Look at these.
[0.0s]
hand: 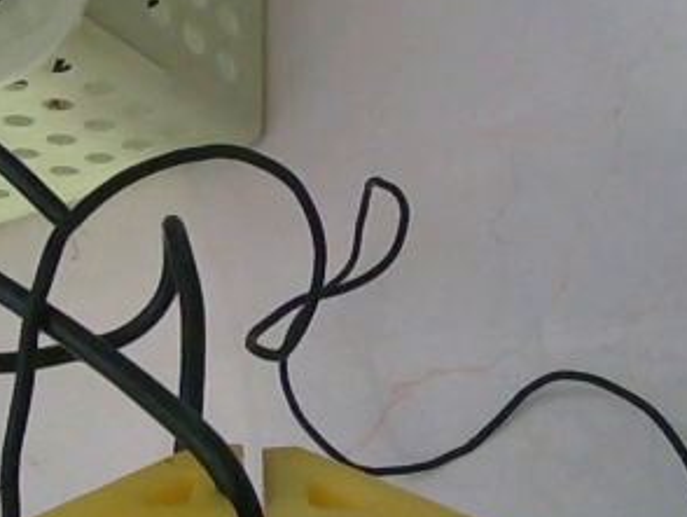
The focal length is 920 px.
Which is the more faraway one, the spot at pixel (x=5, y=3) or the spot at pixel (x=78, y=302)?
the spot at pixel (x=5, y=3)
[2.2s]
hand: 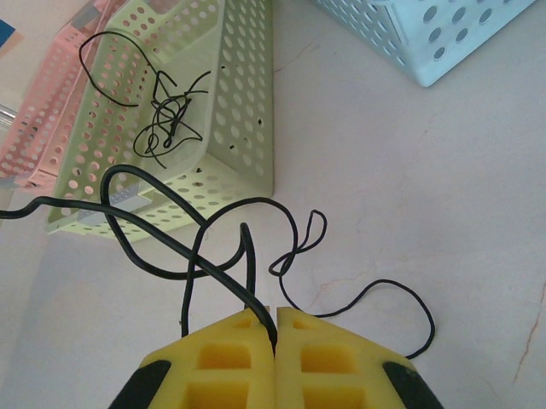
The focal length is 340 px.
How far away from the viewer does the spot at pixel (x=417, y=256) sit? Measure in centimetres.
18.5 cm
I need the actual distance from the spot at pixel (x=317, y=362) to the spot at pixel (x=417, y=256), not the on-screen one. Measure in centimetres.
13.4 cm
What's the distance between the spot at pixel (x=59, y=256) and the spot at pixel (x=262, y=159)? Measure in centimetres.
35.9 cm
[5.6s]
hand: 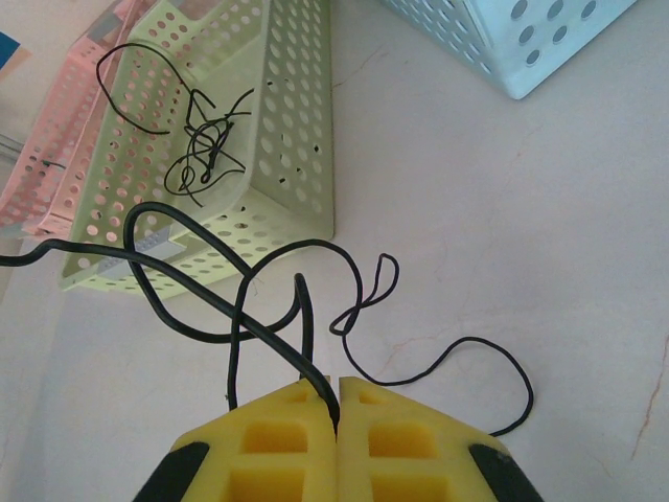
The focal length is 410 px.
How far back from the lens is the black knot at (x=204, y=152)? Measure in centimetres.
39.7 cm
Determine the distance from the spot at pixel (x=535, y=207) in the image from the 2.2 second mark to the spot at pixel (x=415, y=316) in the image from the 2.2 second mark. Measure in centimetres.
7.9 cm
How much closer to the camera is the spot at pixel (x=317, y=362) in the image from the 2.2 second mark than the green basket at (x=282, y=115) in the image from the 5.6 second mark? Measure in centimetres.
16.4 cm
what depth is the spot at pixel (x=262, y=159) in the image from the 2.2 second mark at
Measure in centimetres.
25.5 cm
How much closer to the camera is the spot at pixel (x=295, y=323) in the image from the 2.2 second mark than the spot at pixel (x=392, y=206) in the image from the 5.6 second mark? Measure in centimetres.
16.3 cm
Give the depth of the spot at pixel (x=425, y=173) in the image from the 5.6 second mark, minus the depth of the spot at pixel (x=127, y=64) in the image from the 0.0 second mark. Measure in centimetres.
3.2 cm
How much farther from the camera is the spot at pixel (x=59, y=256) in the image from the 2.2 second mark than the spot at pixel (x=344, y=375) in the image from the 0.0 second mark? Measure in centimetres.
22.6 cm
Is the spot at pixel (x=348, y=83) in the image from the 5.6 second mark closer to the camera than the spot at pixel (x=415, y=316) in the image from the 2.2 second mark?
no
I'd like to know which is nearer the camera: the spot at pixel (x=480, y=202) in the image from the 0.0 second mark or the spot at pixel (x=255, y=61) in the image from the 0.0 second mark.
the spot at pixel (x=480, y=202) in the image from the 0.0 second mark
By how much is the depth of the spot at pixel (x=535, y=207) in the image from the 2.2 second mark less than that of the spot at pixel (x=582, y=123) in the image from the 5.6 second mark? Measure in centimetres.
3.2 cm
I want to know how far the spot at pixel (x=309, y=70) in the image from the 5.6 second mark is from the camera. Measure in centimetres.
28.6 cm
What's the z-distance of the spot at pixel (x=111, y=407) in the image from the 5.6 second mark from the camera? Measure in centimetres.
35.4 cm
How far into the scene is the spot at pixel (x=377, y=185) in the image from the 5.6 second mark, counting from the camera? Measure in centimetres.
25.7 cm
